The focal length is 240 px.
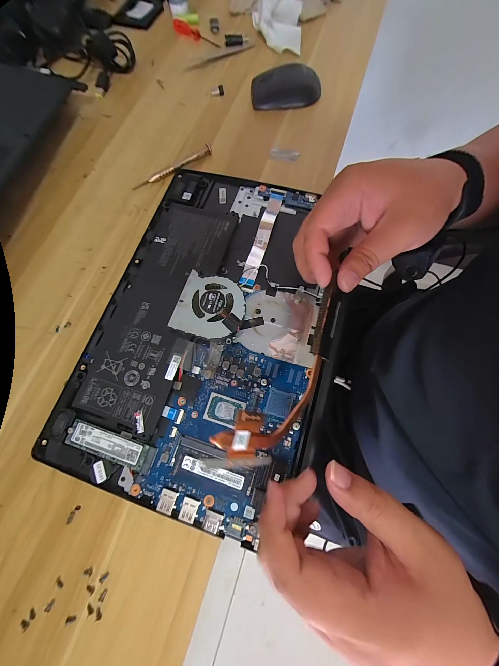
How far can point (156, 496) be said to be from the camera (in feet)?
0.694

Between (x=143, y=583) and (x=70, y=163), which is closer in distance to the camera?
(x=143, y=583)

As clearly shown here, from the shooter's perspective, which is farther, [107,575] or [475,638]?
[107,575]

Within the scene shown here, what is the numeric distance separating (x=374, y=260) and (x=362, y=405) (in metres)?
0.206

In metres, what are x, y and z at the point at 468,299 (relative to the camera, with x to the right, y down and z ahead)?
(0.209, -0.032, 0.233)

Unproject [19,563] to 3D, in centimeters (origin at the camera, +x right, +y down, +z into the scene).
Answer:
(-19.3, 19.4, 20.5)

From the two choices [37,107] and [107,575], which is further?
[37,107]

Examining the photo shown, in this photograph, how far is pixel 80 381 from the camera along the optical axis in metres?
0.241

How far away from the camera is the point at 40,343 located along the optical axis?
26.3cm

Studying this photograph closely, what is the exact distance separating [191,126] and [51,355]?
0.348 meters

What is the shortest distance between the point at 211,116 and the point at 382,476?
52.2 centimetres

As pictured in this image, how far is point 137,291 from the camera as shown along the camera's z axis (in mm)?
270

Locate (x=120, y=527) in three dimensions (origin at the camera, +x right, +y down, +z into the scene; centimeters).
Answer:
(-11.0, 16.6, 20.9)

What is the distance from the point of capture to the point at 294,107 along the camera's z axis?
34.7 cm

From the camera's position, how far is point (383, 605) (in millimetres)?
117

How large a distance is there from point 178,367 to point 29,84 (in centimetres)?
42.2

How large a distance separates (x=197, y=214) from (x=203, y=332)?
0.487 feet

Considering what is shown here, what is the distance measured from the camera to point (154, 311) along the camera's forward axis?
0.848 feet

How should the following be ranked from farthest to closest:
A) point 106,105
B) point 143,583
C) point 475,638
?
point 106,105 → point 143,583 → point 475,638

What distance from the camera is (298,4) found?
0.395m

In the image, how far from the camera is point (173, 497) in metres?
0.209

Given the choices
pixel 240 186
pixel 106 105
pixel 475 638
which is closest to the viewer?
pixel 475 638

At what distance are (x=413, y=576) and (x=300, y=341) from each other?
0.573 ft
